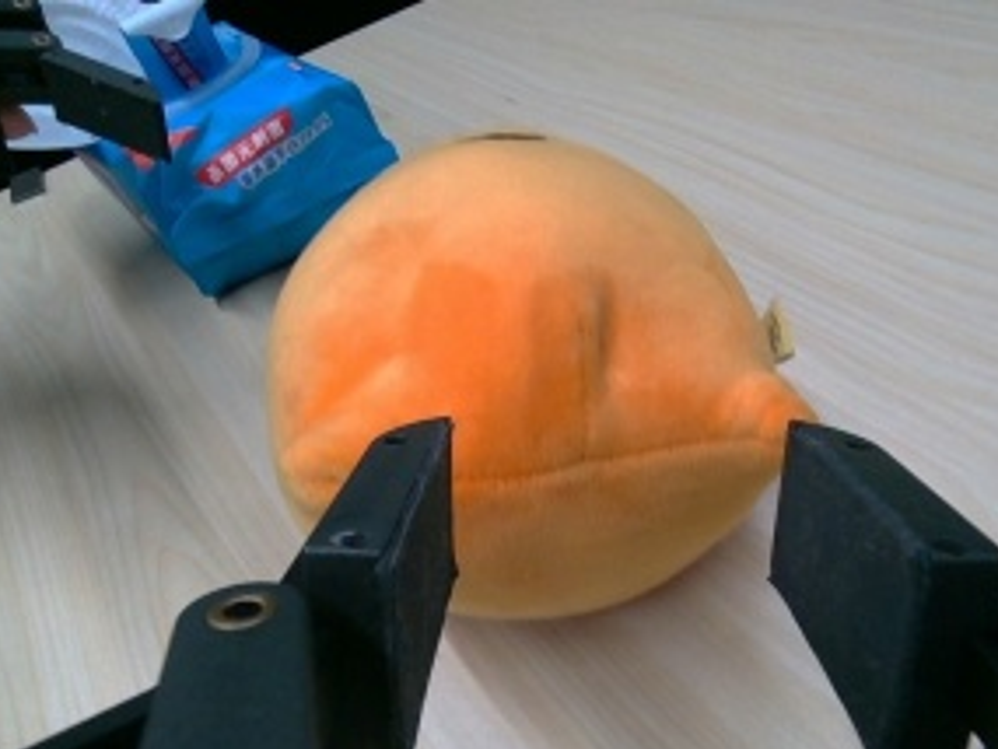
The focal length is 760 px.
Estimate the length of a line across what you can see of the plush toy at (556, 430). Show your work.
Actual size ~ 11.2 cm
Endpoints: (339, 213), (688, 562)
Size in the image = sqrt((688 - 339)**2 + (562 - 213)**2) = 494 px
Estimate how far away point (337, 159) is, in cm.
35.1
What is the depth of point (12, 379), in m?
0.35
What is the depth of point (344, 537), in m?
0.07
